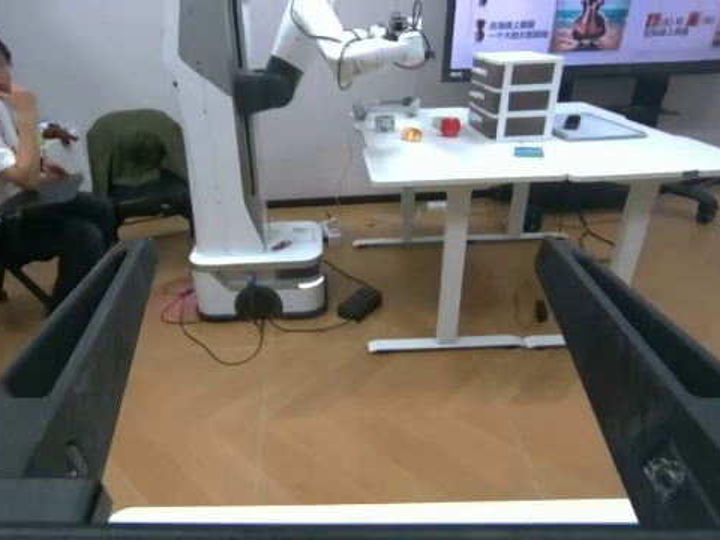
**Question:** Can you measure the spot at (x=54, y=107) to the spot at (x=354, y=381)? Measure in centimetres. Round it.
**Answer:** 255 centimetres

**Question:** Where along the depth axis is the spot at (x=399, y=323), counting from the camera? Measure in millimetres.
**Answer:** 2082 millimetres

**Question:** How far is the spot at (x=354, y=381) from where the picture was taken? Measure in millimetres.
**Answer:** 1758 millimetres

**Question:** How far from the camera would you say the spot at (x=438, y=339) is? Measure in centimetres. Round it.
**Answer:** 190 centimetres

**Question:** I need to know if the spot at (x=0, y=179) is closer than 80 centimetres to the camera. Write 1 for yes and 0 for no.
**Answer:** 0

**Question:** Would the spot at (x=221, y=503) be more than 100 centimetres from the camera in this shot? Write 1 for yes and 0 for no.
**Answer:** 1

